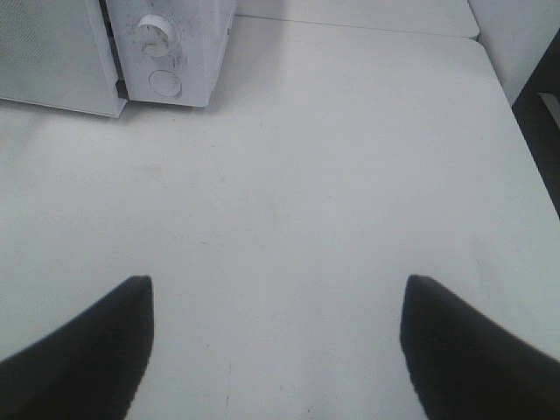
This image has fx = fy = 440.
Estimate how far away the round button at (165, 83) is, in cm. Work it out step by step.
True size ≈ 3.4 cm
Opposite edges: (149, 80), (180, 86)
Apparent size = √((180 − 149)² + (86 − 80)²) = 32 px
Depth = focal length × true size / apparent size = 440 × 3.4 / 32 = 46.8 cm
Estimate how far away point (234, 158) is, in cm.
49.0
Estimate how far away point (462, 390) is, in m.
0.090
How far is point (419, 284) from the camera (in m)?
0.111
